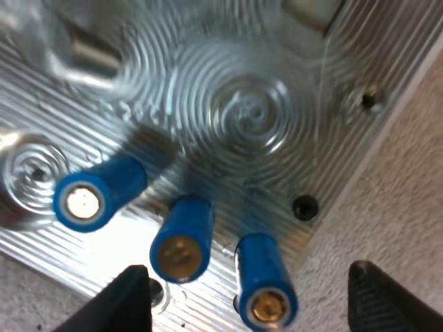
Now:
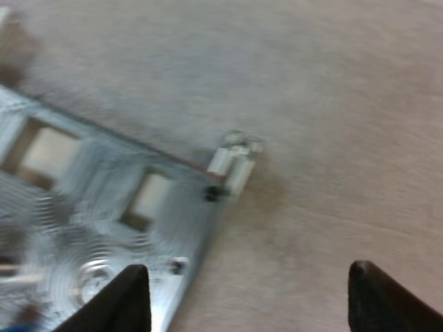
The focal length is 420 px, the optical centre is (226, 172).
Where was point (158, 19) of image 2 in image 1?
out of view
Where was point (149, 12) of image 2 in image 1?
out of view
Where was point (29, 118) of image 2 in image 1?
out of view
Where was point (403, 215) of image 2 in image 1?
out of view
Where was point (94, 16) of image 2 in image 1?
out of view
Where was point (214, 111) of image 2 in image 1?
out of view
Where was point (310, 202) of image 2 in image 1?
out of view
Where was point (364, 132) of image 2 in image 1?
out of view
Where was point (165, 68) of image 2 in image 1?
out of view
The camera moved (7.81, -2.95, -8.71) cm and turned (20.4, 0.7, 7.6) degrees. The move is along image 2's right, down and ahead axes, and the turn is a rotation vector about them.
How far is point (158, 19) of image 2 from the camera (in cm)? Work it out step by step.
Same point in image 1: out of view, so can't triangulate
Depth by eye ≈ 33.4 cm
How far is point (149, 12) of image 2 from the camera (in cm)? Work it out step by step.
Same point in image 1: out of view, so can't triangulate
Depth by eye ≈ 33.5 cm
